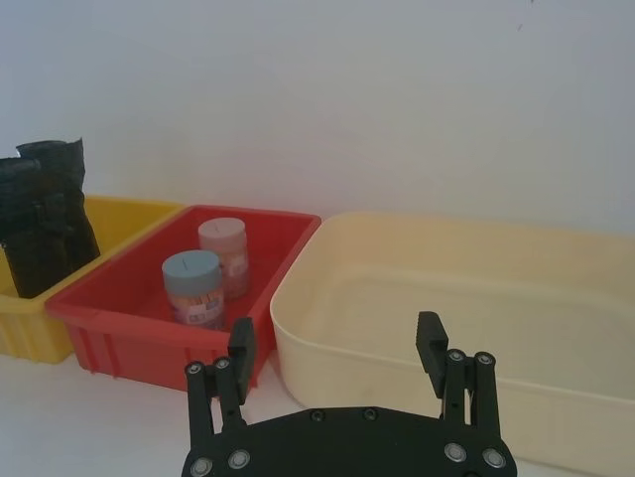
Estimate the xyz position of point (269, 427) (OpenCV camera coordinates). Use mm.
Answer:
(-13, 53, 109)

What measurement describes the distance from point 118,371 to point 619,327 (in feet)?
1.428

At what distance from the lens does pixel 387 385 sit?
0.248 metres

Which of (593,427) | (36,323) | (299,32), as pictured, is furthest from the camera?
(299,32)

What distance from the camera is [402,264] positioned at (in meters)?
0.436

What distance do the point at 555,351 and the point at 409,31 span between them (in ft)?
1.074

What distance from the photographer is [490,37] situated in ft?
1.205

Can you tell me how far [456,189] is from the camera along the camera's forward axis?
1.477ft

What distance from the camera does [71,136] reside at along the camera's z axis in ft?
1.896

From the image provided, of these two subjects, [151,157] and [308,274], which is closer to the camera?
[308,274]

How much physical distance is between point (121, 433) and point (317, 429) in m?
0.240

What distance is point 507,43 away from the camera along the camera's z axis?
36.5cm

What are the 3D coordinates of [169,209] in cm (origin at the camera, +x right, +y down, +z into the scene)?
(-18.2, -3.7, 49.0)

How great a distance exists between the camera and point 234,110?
0.489 meters

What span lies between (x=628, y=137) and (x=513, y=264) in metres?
0.157

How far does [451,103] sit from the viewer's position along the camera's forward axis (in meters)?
0.410

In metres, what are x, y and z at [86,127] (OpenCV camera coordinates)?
(-0.332, -0.162, 0.566)

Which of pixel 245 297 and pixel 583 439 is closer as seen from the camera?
pixel 583 439

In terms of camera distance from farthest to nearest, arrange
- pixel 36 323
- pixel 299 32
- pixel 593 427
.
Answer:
pixel 299 32
pixel 36 323
pixel 593 427

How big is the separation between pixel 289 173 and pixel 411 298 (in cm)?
22.4

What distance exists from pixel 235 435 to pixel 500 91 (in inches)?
15.85

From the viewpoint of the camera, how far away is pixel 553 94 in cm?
37.2

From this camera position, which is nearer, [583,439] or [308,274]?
[583,439]
